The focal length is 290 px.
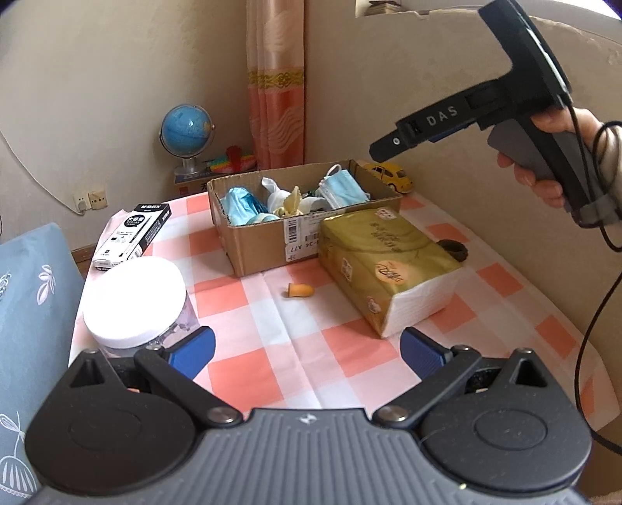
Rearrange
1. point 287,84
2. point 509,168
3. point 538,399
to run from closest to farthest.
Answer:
point 538,399, point 509,168, point 287,84

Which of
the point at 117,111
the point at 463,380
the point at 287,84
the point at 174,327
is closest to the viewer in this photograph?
the point at 463,380

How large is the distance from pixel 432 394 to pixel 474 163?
1.434 feet

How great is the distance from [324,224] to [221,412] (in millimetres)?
265

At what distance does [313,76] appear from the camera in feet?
2.522

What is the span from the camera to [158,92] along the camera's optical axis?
3.072 ft

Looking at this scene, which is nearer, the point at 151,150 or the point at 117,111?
the point at 117,111

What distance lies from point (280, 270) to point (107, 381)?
27.8cm

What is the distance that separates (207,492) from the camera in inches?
1.43

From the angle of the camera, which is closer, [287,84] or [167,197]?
[287,84]

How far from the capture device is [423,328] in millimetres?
273

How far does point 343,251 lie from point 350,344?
0.298 ft

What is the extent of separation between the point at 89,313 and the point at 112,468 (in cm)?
21.2

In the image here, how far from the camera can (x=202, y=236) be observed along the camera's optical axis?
0.397 m

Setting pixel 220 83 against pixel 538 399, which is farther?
pixel 220 83

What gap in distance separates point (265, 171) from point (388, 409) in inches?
15.24

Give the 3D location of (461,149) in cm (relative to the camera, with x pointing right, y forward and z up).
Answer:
(25.0, 40.2, 18.2)

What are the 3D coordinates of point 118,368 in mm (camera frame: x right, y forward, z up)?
(-66, 80, -37)

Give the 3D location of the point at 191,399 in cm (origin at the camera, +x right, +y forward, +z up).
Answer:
(-3.1, 6.5, -3.6)

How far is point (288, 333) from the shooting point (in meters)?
0.271

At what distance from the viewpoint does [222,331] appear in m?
0.270

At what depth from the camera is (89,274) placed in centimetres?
32.4

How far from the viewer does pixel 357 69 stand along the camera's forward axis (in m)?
0.580
